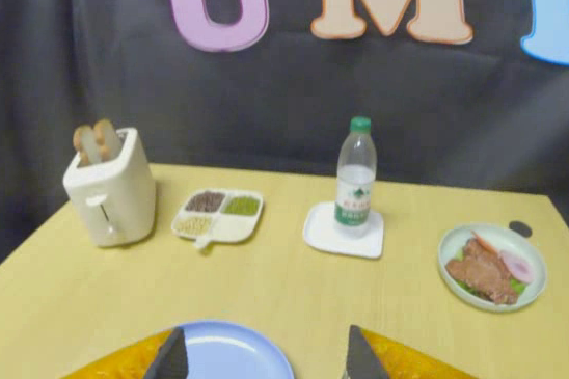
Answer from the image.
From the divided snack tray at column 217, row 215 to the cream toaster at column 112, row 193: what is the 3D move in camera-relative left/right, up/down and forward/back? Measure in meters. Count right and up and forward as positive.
[-0.161, 0.045, -0.111]
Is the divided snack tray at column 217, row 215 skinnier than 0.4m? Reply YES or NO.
YES.
